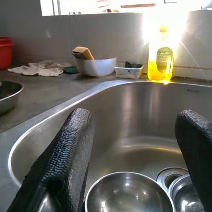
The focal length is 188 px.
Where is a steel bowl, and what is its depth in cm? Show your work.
Pixel: (128, 194)
Edge pixels: (87, 192), (167, 192)
Apparent size = 167 − 87 = 80 px
Actual size ≈ 14.4 cm
Distance from the camera = focal length × actual size ÷ apparent size = 188 × 14.4 ÷ 80 = 33.8 cm
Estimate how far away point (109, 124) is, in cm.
48.7
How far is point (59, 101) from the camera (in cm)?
38.3
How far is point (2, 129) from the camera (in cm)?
27.1
